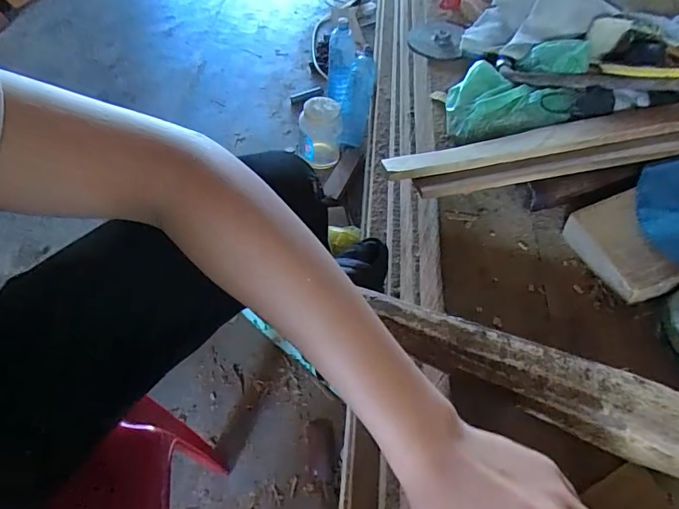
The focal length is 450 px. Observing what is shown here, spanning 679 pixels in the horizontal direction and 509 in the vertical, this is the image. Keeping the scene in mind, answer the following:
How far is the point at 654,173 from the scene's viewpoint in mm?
437

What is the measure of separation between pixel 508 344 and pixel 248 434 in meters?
0.737

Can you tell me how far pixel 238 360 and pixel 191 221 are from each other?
792mm

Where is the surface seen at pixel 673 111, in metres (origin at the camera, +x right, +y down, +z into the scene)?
(0.354, -0.152, 0.484)

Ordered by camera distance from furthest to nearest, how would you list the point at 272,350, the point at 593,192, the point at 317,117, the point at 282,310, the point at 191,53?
1. the point at 191,53
2. the point at 317,117
3. the point at 272,350
4. the point at 593,192
5. the point at 282,310

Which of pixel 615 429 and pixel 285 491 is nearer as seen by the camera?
pixel 615 429

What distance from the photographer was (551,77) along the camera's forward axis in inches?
21.12

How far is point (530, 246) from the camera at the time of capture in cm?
44.1

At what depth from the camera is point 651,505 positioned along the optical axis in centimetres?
31.6

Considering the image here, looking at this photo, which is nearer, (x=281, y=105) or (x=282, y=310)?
(x=282, y=310)

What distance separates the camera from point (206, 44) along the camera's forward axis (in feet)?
5.974

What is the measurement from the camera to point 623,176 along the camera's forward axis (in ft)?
1.464

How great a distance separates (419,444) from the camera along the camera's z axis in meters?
0.267

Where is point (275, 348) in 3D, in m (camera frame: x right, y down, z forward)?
(-0.147, 0.213, 1.025)

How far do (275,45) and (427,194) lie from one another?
1.634 m

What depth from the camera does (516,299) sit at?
1.336ft

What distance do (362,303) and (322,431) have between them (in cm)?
72.1

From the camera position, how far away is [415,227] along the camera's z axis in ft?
1.986

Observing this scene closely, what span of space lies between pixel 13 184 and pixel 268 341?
32.50 inches

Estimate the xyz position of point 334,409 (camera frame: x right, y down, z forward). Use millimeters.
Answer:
(-11, 325, 956)

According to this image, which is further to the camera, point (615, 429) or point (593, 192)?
point (593, 192)

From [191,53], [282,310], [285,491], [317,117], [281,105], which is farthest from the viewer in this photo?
[191,53]
